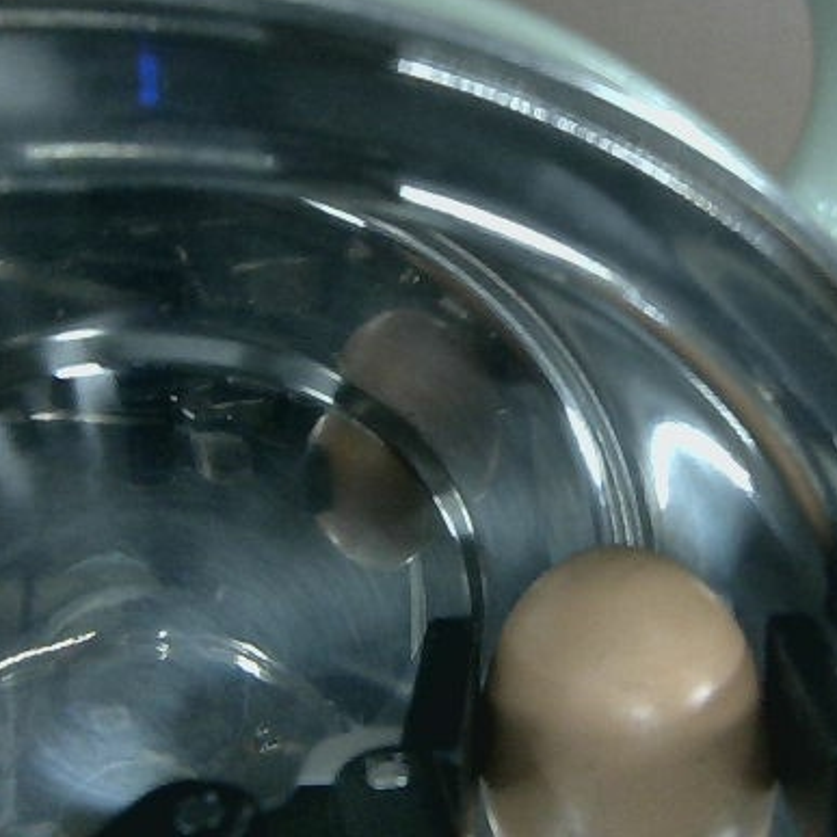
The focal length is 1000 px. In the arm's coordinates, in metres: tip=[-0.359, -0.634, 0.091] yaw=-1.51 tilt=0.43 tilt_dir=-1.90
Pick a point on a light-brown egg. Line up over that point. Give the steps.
Light-brown egg: pixel (626, 701)
Spot straight below the gripper: (619, 680)
Error right in the image ≈ -0.011 m
Error up in the image ≈ 0.015 m, ignoring height (the point only appears below the landing spot because of the viewpoint)
Image right, in the arm's axes = (cos(yaw), sin(yaw)) = (cos(-1.51), sin(-1.51)) = (0.061, -0.998)
Image up, in the arm's axes = (-sin(yaw), cos(yaw)) = (0.998, 0.061)
Move = error right * image right + error up * image up = -0.011 * (0.061, -0.998) + 0.015 * (0.998, 0.061) = (0.014, 0.012) m
Goal = tip + move = (-0.359, -0.634) + (0.014, 0.012) = (-0.345, -0.622) m
Length of the move = sqrt(0.014^2 + 0.012^2) = 0.018 m
Already lined up (within 0.02 m)? 0.018 < 0.02, so yes
